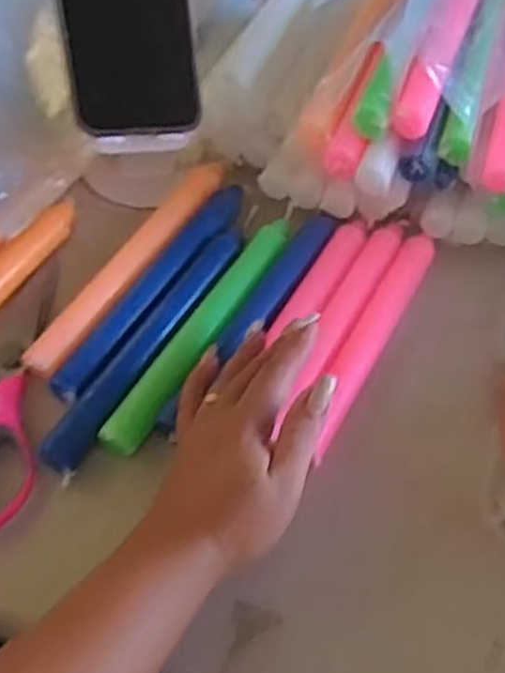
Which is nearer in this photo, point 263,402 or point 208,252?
point 263,402

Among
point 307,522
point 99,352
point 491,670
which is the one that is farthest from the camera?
point 99,352

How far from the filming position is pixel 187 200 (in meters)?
0.56

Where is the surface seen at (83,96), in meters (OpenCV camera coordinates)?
(-0.105, -0.147, 0.524)

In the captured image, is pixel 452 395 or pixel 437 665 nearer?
pixel 437 665

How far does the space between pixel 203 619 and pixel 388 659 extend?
10.2 centimetres

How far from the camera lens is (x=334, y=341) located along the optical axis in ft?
1.56

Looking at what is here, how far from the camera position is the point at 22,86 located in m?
0.58

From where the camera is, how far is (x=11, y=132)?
0.55 m

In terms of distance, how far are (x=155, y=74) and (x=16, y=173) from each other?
0.11 m

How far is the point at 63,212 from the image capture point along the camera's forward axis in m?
0.55

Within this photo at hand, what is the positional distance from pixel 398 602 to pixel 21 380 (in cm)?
26.2

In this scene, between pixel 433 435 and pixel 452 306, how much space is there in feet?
0.31

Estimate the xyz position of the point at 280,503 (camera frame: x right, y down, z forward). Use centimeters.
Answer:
(1.4, 8.3, 35.9)

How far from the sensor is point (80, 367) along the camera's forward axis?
46.1cm

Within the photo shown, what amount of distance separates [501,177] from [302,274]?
14.2 cm

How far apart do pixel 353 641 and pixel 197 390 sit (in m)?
0.17

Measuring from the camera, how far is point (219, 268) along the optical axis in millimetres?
516

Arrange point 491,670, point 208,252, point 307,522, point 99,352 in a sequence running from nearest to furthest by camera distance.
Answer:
point 491,670, point 307,522, point 99,352, point 208,252

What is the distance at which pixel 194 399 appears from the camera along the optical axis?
16.91 inches

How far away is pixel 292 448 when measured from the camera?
0.37 metres

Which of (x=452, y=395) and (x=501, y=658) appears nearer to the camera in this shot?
(x=501, y=658)

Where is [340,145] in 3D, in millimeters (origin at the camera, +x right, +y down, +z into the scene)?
(58, -117, 502)
